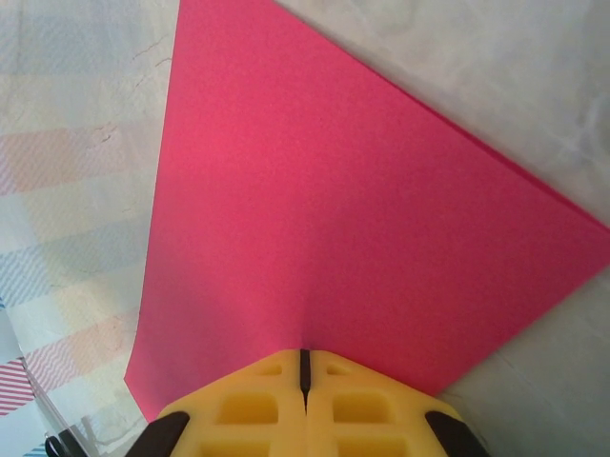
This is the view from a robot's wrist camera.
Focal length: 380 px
Seen from the camera, the sheet at (324, 209) lies at a depth of 0.076m.
The image puts the spot at (573, 46) at a depth of 0.043m.
Measured from the camera, the spot at (259, 129) is 0.081m away.
From where the picture was taken, the spot at (593, 332) is about 0.051m away.
Comparing how far the spot at (135, 243) and the spot at (91, 275) are from the camera, the farther is the spot at (91, 275).
In camera coordinates, the spot at (325, 126) has a depth of 0.069m.
A straight line from the spot at (91, 275) to the sheet at (324, 209) would be 0.176m long.
As the crow flies, the spot at (593, 332) to the spot at (573, 46) is 0.037m.
